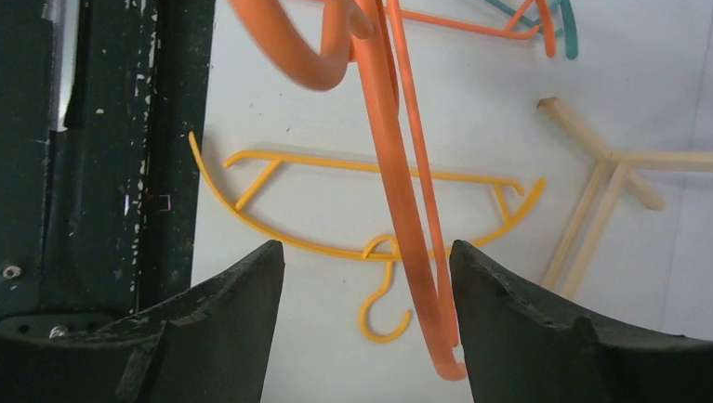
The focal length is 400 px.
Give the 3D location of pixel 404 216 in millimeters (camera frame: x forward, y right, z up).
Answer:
(143, 17, -6)

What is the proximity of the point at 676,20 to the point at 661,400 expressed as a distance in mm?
730

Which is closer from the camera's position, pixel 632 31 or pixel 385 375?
pixel 385 375

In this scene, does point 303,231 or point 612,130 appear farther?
point 612,130

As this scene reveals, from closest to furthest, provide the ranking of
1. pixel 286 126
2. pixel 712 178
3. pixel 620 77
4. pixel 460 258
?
pixel 460 258 < pixel 286 126 < pixel 620 77 < pixel 712 178

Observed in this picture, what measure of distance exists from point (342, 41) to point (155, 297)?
321mm

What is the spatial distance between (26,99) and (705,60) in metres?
0.85

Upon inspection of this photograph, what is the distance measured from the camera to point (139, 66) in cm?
30.9

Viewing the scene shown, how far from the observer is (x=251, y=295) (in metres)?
0.11

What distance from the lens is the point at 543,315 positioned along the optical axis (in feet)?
0.26

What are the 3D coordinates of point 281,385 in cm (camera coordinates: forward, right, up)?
(38.1, -7.1, -17.5)

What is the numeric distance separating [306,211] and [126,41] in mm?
193

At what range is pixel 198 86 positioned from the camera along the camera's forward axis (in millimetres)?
332

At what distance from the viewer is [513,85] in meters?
0.45

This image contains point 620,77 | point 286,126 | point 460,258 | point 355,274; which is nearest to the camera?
point 460,258

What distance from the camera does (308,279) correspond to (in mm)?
381

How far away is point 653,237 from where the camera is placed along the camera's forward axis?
592mm

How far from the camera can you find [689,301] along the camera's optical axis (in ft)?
1.95

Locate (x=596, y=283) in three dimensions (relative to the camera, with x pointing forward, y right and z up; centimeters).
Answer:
(54.7, 33.8, -11.6)

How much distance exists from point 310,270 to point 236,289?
0.939 ft

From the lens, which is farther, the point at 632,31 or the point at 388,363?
the point at 632,31

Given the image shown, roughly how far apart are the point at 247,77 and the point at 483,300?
0.30m

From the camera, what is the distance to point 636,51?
0.53 m
